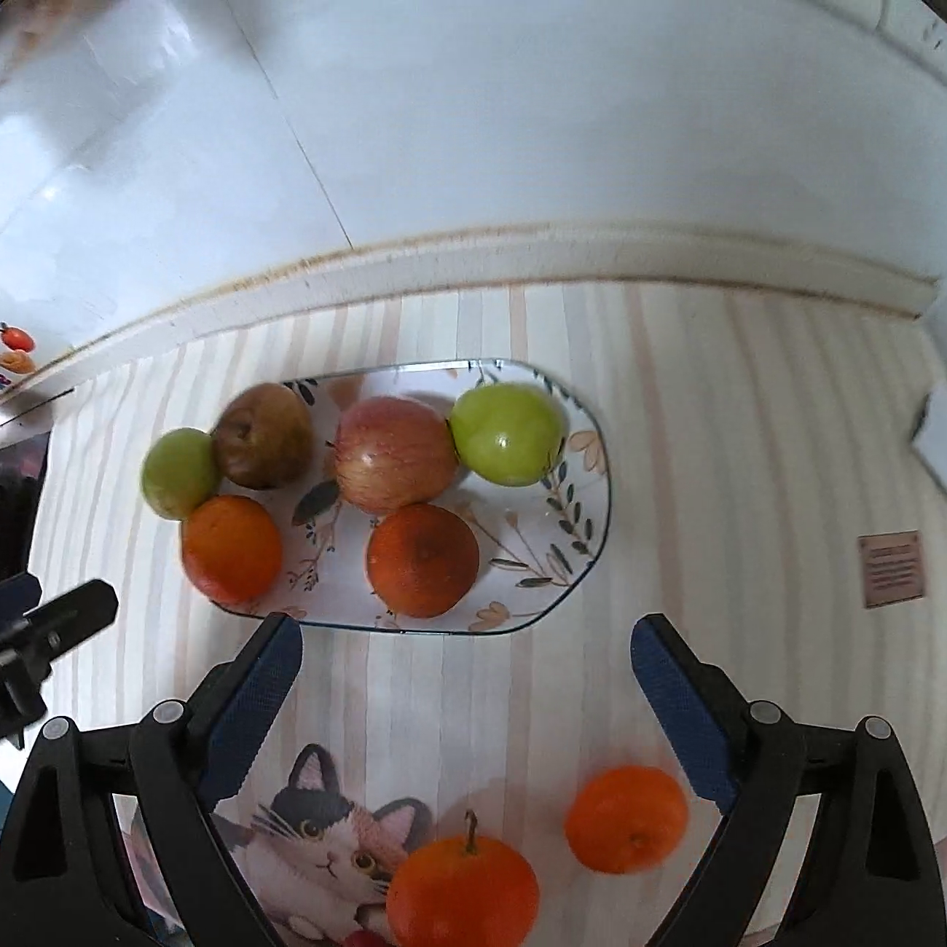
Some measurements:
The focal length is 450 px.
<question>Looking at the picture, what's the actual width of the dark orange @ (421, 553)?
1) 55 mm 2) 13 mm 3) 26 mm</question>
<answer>1)</answer>
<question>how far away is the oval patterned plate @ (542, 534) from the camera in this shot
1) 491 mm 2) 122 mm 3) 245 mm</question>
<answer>3)</answer>
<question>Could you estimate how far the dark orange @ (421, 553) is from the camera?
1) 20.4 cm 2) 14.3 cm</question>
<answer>1)</answer>
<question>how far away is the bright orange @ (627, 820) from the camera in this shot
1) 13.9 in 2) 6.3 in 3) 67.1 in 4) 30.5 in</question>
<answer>2)</answer>
